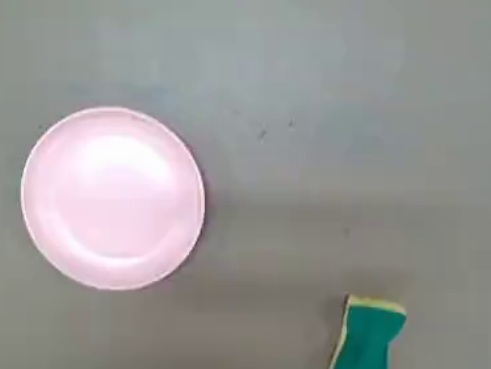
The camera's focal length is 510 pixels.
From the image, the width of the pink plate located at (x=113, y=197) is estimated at 20 cm.
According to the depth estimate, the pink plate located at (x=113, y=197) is 57 cm from the camera.
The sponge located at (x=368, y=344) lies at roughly 59 cm from the camera.
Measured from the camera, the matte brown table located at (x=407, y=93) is 55 cm away.
